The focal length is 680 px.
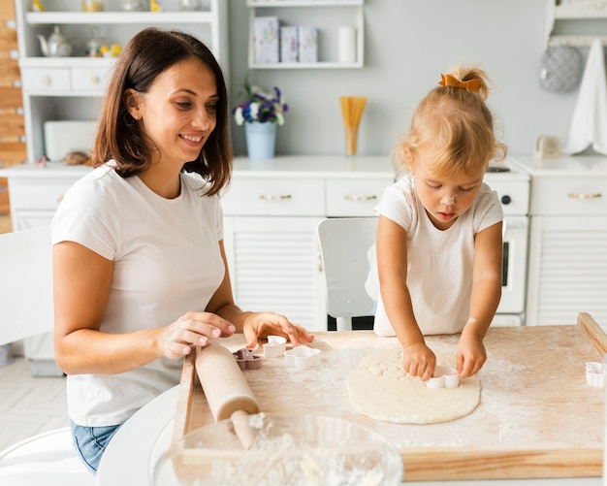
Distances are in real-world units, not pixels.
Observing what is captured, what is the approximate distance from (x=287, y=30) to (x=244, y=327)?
7.34 ft

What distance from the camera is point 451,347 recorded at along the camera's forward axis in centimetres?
127

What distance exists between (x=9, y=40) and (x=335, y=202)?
1.68 metres

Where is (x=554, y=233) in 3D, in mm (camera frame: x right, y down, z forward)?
(1032, -40, 2805)

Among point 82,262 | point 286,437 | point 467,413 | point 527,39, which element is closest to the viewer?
point 286,437

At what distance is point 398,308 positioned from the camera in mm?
1286

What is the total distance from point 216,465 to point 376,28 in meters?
2.85

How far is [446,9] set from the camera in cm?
323

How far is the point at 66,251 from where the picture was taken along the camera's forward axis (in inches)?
47.3

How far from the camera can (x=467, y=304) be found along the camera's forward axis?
59.0 inches

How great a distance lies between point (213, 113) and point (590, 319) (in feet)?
2.74

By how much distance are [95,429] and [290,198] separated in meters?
1.69

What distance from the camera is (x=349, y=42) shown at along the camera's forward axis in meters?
3.19

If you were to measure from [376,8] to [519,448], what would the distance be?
2772 millimetres

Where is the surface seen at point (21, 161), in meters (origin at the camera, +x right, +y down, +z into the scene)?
(-1.33, -0.39, 3.22)

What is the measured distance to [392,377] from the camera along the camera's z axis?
3.63 feet

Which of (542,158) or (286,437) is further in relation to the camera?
(542,158)

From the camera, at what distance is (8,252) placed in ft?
4.88

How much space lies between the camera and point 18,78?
3129 millimetres

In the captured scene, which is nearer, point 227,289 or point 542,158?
point 227,289

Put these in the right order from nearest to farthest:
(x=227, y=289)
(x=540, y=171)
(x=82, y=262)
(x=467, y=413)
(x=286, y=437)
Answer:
(x=286, y=437)
(x=467, y=413)
(x=82, y=262)
(x=227, y=289)
(x=540, y=171)

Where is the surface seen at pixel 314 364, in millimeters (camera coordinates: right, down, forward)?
(19, 206, 1159)

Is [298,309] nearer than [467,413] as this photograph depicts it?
No
